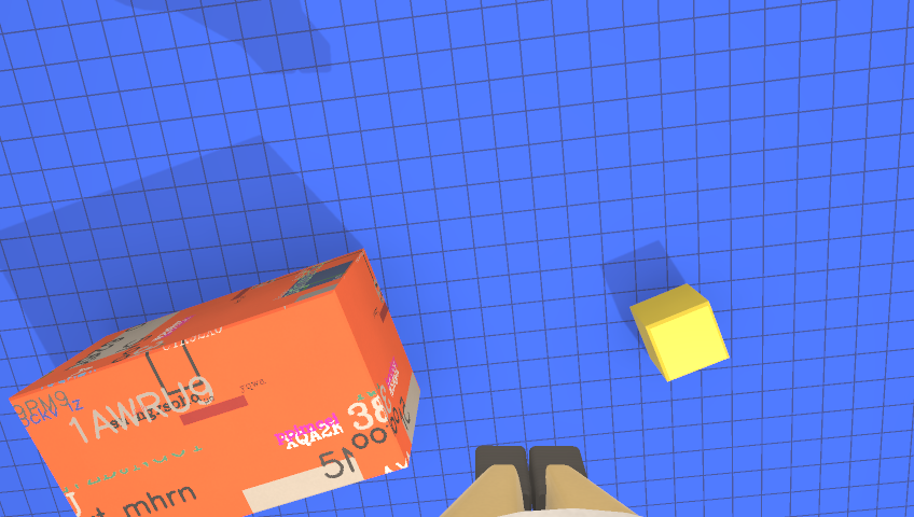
1. how far left-right is the box seen at <232, 401> relative to the hand
(Unit: cm)
left by 8.6
2. For the gripper to line up with the point at <68, 57>, what vertical move in the tool frame is needed? (Unit: cm)
up by 8.9
3. whats the distance gripper tips -> the block seen at <679, 332>
(Unit: cm) Leave out the unit.
10.5
4. Should the TCP slide left or right to align with the point at <838, 47>?
right
5. From the wrist camera, does the point at <438, 357> show up left or right of the gripper?
left
6. Tell me the distance from the viewpoint to the box seen at <232, 401>. (Unit: cm) Leave out the unit.
18.3
7. How far should the hand move laterally to line up with the point at <68, 57>? (Unit: cm)
left by 15.6
